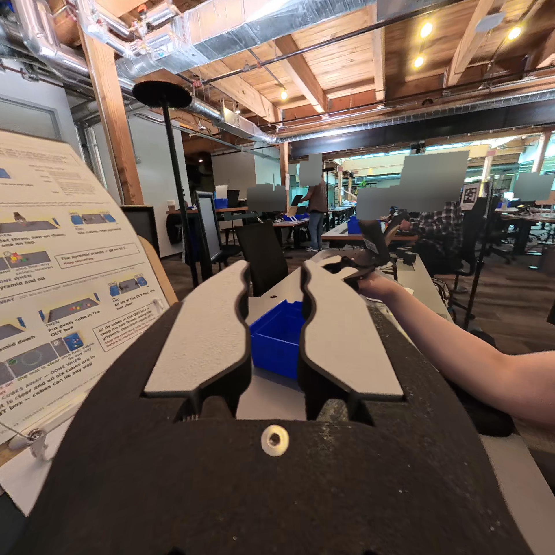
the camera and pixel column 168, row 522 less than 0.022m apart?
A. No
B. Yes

A

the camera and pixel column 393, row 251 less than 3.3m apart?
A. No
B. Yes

B

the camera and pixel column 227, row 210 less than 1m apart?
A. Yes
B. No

B

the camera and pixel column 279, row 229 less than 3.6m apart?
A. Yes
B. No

B

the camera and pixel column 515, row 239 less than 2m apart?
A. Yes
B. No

B

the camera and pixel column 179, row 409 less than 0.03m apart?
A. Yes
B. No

B

